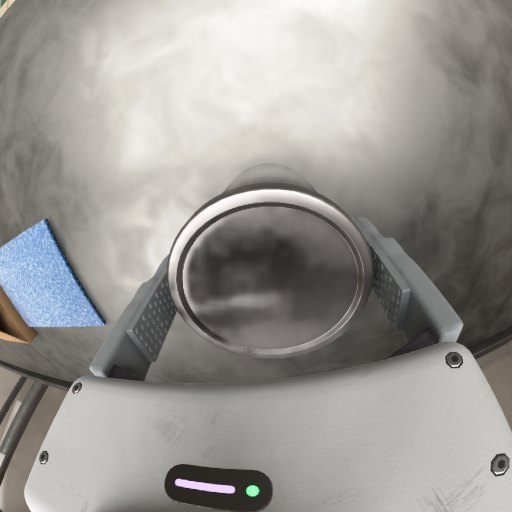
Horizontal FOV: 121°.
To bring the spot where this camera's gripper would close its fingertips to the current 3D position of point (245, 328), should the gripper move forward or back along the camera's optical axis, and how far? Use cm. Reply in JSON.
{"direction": "back", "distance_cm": 3.3}

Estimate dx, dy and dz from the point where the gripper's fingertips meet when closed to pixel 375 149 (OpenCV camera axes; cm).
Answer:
(9.0, -8.2, 1.8)

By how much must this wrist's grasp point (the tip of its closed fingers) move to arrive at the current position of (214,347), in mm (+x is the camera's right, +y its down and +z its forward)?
(-57, 118, 140)

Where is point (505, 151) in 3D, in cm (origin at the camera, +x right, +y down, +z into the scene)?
(26.3, -11.0, 14.0)

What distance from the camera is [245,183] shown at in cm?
11.4

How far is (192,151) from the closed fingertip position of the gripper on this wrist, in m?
0.10

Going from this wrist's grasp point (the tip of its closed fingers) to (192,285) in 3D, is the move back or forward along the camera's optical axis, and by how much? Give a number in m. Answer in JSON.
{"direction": "back", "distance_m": 0.044}

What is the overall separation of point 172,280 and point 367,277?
0.08 meters

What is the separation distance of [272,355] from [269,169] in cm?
10.9

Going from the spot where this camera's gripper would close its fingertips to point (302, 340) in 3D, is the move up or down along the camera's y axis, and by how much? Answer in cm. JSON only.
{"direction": "down", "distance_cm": 4.6}

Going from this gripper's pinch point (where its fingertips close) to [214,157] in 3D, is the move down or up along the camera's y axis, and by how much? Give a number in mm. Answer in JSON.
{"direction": "up", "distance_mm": 73}

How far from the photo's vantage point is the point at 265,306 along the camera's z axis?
106mm

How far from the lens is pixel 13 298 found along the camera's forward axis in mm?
278

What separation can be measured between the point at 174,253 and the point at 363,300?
0.08m

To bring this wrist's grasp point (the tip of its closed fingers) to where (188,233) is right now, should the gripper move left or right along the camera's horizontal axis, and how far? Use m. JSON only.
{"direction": "left", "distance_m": 0.030}

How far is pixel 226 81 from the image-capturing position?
14.6 cm

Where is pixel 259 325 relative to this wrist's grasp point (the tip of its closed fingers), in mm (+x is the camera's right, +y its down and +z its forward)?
(-4, 36, -34)

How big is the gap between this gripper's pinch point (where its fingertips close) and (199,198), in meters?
0.08

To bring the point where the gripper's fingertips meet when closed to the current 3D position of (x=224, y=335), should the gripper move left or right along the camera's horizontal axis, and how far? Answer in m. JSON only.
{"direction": "left", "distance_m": 0.021}

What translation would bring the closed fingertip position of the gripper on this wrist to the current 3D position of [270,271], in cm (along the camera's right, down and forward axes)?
(0.1, 0.9, -5.0)
